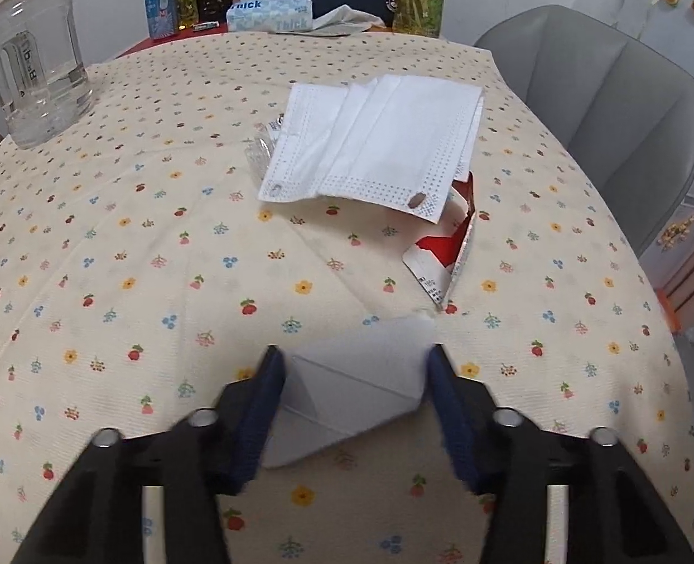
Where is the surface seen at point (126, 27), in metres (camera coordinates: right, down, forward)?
(-0.681, -0.762, 0.662)

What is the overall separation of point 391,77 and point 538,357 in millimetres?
159

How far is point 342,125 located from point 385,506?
0.165 metres

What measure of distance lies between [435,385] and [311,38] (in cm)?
50.3

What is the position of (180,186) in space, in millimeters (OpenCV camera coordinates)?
(-105, -59, 191)

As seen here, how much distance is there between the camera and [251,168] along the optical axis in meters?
0.201

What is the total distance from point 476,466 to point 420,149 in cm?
12.4

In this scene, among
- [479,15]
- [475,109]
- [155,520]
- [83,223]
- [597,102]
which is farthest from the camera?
[479,15]

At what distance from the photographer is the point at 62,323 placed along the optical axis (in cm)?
12.7

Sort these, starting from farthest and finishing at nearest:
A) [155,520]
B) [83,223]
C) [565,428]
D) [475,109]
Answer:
[83,223] > [475,109] > [565,428] > [155,520]

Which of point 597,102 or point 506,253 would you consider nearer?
point 506,253

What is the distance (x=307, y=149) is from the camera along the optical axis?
163 millimetres

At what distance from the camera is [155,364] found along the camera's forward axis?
12.4 centimetres

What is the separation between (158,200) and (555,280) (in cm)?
23.5

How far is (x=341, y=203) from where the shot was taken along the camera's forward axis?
187 mm

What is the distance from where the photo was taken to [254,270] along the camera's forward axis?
156 millimetres

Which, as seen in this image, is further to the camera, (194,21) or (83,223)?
(194,21)

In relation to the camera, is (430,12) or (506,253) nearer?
(506,253)

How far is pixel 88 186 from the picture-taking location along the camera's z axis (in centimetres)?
19.0

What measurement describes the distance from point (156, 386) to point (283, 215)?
108mm

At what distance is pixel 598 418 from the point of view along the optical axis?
0.381 feet

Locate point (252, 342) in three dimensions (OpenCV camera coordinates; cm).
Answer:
(-3.8, 2.5, 13.4)

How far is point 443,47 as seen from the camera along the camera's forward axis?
0.432m
